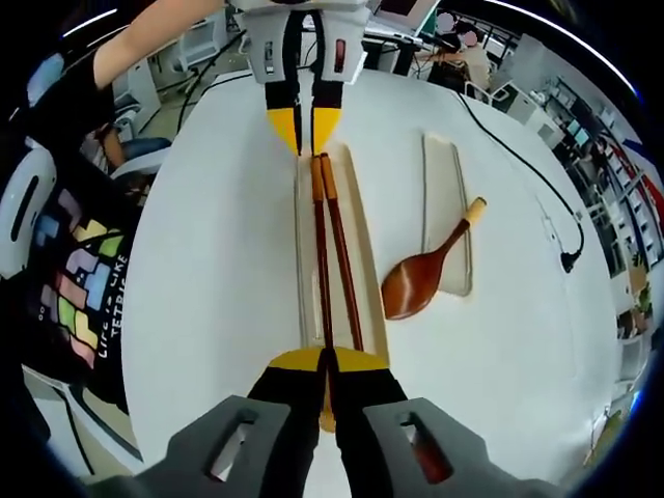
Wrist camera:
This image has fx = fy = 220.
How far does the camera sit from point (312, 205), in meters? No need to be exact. 0.19 meters
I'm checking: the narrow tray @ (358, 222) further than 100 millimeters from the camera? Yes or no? yes
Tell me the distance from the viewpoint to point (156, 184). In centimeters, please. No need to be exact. 19 centimeters
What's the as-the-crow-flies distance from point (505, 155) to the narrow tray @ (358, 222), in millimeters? 390 millimeters
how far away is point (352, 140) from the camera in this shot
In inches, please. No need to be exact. 9 inches
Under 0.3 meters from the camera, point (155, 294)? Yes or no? yes
